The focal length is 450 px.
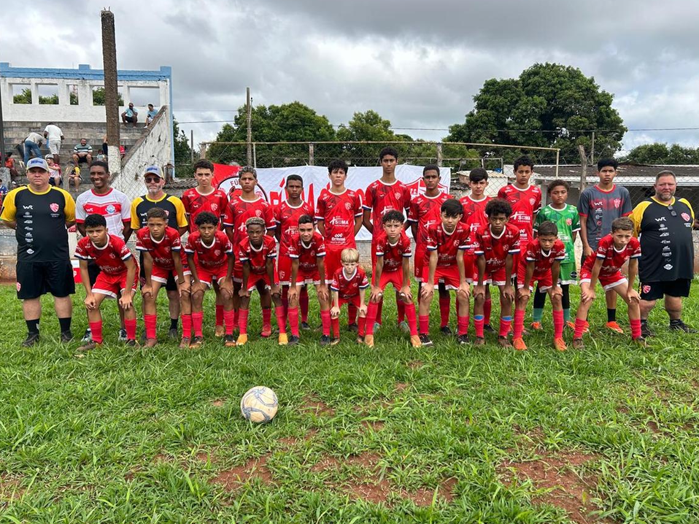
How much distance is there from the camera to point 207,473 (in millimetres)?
2817

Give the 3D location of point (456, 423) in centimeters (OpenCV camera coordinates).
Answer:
(78, 117, 330)

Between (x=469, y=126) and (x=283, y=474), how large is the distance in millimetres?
32511

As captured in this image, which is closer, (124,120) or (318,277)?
(318,277)

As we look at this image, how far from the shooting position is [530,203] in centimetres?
546

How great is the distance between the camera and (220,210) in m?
5.63

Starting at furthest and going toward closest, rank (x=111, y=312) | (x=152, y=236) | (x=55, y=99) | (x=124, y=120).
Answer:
(x=55, y=99), (x=124, y=120), (x=111, y=312), (x=152, y=236)

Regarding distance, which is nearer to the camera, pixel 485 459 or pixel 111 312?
pixel 485 459

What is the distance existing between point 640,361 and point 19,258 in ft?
21.9

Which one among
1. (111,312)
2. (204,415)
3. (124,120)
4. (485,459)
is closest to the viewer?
(485,459)

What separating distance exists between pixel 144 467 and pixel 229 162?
9918 mm

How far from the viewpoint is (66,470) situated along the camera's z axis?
284cm

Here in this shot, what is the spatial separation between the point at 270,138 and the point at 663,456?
108 feet

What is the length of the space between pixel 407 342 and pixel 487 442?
204 centimetres

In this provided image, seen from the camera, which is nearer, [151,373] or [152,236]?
[151,373]

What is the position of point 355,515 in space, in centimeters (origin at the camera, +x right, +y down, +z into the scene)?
(3, 136, 245)

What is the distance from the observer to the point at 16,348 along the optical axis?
4.95m

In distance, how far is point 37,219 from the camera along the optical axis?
5114 millimetres

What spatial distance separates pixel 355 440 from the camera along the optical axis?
3147 millimetres

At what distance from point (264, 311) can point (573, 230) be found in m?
3.99

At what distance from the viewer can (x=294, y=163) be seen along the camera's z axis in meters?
16.9

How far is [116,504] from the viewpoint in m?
2.53

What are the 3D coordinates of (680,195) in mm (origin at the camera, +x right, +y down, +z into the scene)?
(14348, -2886, 19737)
